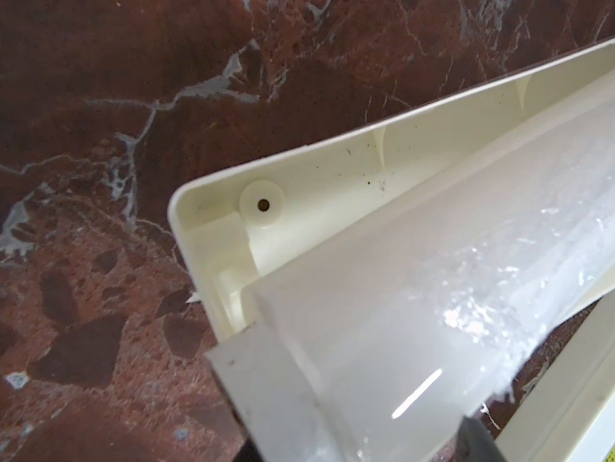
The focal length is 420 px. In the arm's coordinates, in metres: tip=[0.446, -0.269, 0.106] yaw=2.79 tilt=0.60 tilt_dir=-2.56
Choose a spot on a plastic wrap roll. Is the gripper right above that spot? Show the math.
Plastic wrap roll: at (577, 185)
Spot straight below the gripper: (369, 440)
Gap right in the image: about 0.064 m
Gap up in the image: about 0.054 m
Image right, in the arm's axes = (cos(yaw), sin(yaw)) = (cos(2.79), sin(2.79)) = (-0.939, 0.344)
Image up, in the arm's axes = (-sin(yaw), cos(yaw)) = (-0.344, -0.939)
Move = gap right * image right + gap up * image up = 0.064 * (-0.939, 0.344) + 0.054 * (-0.344, -0.939) = (-0.079, -0.029) m
Target = tip + move = (0.446, -0.269) + (-0.079, -0.029) = (0.367, -0.298) m
Length of the move = sqrt((-0.079)^2 + (-0.029)^2) = 0.084 m
Lined up (within 0.02 m)? 0.084 >= 0.02, so no
